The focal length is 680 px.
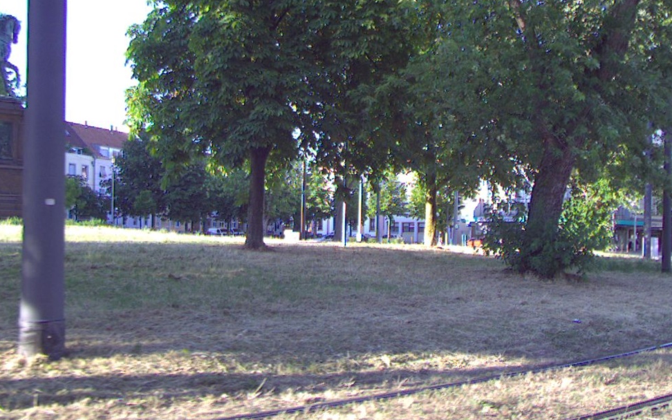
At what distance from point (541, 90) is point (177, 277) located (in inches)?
338

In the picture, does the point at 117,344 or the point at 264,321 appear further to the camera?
the point at 264,321

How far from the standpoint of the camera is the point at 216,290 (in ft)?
36.5

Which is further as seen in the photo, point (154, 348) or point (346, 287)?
point (346, 287)

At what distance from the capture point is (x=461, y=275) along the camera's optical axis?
1604cm

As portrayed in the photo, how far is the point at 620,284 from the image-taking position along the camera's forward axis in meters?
16.5

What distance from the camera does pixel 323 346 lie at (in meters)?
7.86

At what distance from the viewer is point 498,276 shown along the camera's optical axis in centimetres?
1603

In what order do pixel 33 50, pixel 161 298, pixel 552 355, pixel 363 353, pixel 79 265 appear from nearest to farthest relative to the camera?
pixel 33 50 < pixel 363 353 < pixel 552 355 < pixel 161 298 < pixel 79 265

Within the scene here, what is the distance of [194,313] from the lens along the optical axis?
8.73 metres

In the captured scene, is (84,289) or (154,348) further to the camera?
(84,289)

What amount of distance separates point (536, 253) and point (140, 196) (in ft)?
215

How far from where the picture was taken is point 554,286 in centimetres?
1515

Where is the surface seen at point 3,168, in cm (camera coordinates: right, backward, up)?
(-1587, -3163, 191)

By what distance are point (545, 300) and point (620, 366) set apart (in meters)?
4.94

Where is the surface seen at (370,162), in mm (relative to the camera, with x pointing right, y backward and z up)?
(1046, -21560, 1417)

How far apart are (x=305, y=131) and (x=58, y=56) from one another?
41.5 feet

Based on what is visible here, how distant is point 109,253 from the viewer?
15.8 m

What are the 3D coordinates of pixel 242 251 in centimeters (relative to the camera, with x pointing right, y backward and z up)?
(-255, -1829, -109)

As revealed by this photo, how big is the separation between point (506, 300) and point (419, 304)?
85.9 inches

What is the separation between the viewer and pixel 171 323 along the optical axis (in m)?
8.29

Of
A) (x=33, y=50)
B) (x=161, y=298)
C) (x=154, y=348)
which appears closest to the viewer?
(x=33, y=50)

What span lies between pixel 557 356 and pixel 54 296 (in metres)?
6.07
